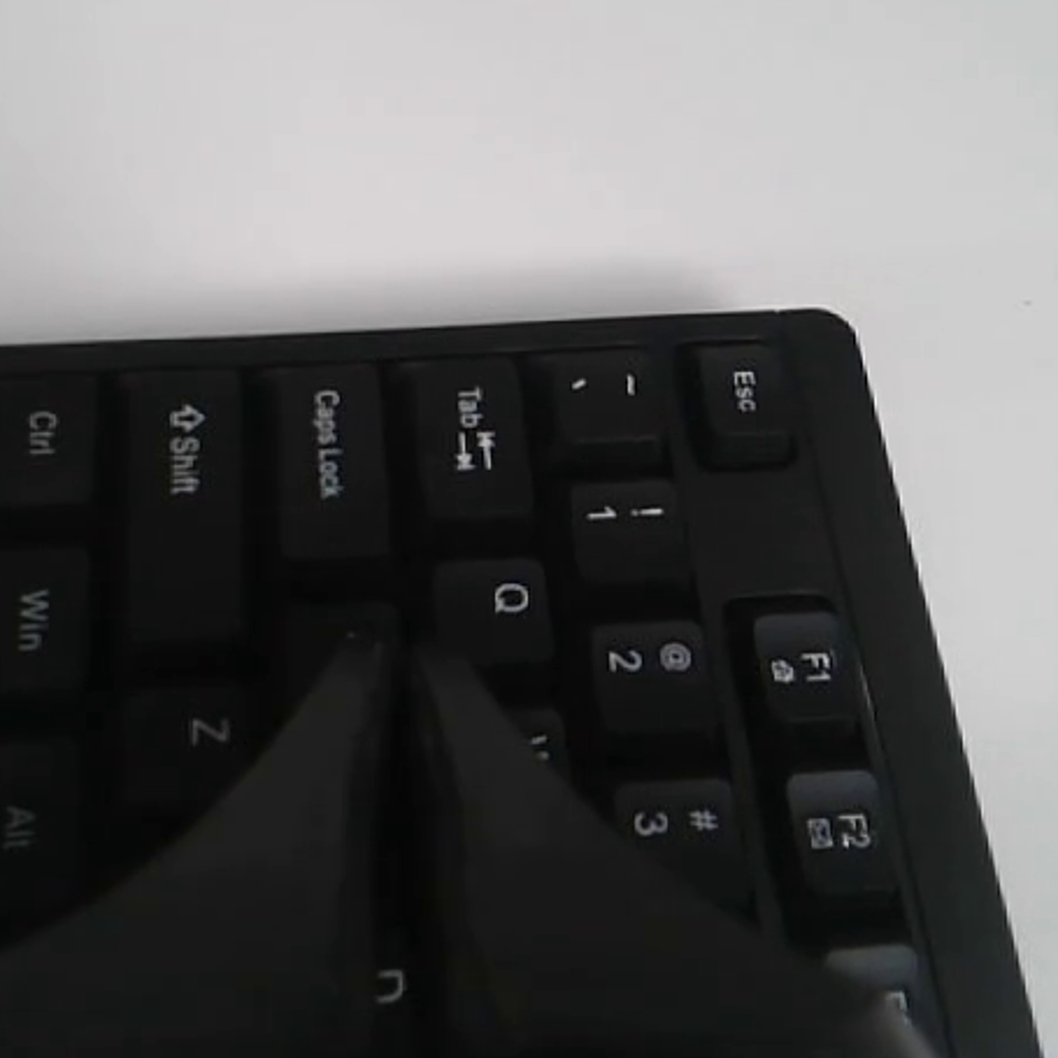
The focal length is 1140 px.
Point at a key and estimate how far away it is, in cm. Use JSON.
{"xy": [184, 415], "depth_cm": 15.2}
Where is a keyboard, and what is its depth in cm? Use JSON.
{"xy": [112, 552], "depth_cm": 14.5}
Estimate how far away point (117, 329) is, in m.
0.18
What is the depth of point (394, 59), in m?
0.20
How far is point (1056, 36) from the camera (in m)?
0.22
